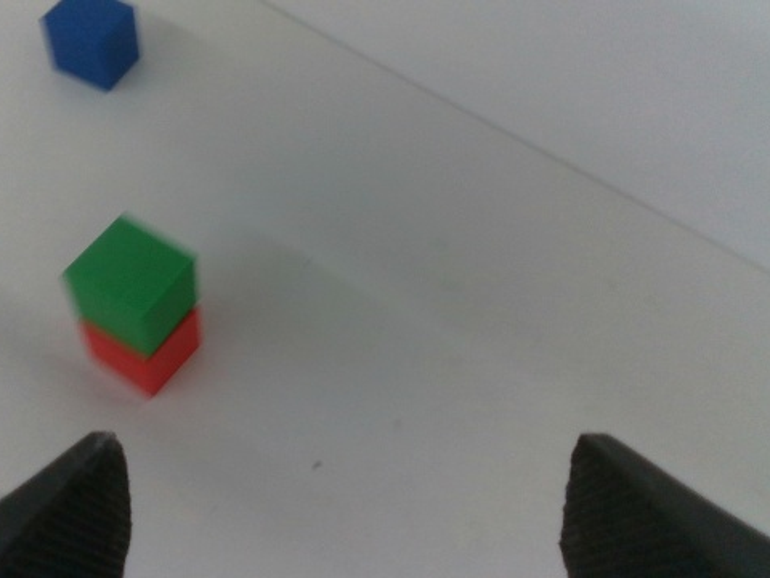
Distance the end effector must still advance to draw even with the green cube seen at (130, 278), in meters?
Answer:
0.265
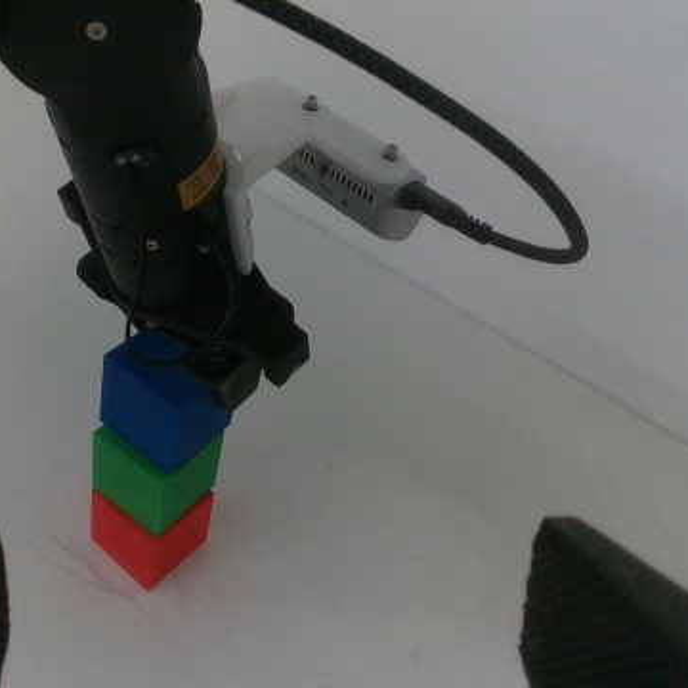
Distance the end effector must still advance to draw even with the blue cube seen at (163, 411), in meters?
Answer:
0.263
